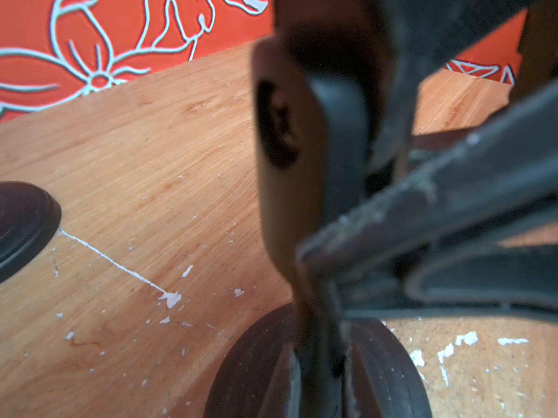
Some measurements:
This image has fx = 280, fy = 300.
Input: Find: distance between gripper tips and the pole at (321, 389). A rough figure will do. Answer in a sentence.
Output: From the end effector fingertips to the pole at (321, 389) it is 2 cm.
